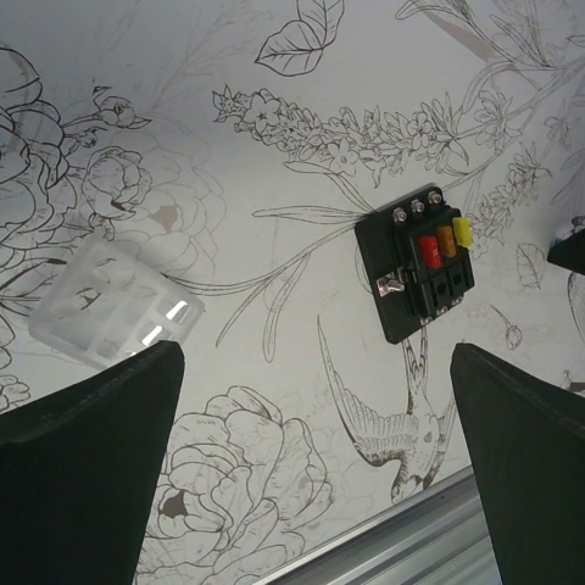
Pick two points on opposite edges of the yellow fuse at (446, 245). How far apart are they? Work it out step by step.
Actual size ≈ 2.0 cm
Endpoints: (443, 225), (449, 257)
Size in pixels = √((449 - 443)² + (257 - 225)²) = 33 px
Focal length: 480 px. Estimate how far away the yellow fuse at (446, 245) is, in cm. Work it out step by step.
Distance = focal length × actual size / size in pixels = 480 × 2.0 / 33 = 29.1 cm
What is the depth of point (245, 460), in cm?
27.6
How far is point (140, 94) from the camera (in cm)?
21.4
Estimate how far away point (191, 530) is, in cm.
26.5
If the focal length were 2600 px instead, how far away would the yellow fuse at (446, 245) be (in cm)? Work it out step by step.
Distance = focal length × actual size / size in pixels = 2600 × 2.0 / 33 = 157.6 cm
